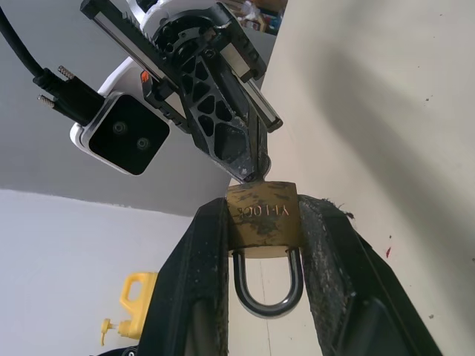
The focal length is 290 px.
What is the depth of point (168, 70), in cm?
13.7
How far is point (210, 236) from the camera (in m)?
0.074
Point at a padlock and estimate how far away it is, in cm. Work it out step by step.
Location: (264, 226)
Edge pixels: (263, 181), (268, 317)
Size in the image = sqrt((268 - 263)^2 + (317 - 181)^2) = 136 px
Actual size ≈ 4.2 cm
Depth = focal length * actual size / size in the image = 290 * 4.2 / 136 = 9.0 cm
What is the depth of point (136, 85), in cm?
17.3
